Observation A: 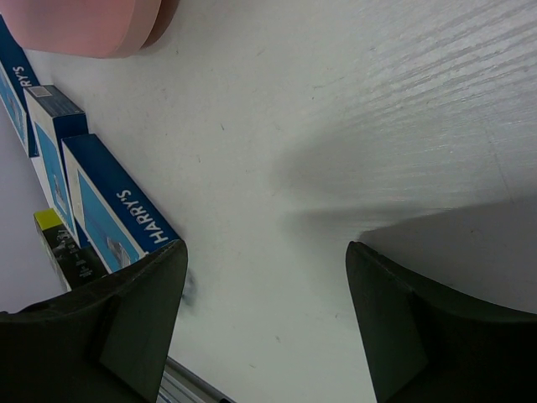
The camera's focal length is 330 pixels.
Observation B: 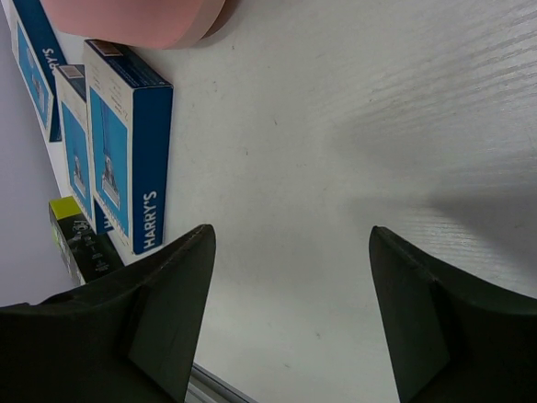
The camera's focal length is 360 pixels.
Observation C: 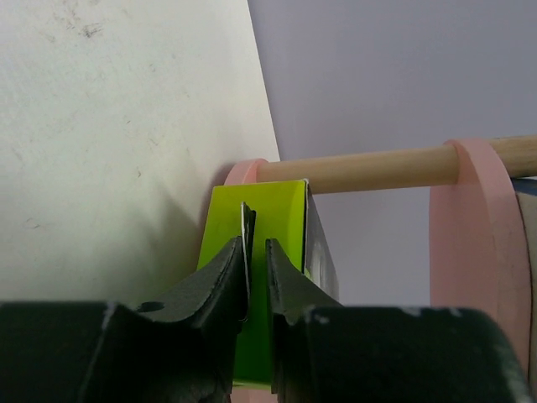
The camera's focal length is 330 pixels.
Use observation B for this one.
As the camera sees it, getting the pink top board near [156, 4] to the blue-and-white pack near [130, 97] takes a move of 0.042 m to the left, 0.046 m down and 0.055 m forward.
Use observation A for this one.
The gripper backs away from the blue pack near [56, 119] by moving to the right.
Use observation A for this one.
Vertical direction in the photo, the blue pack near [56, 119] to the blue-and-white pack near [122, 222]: down.
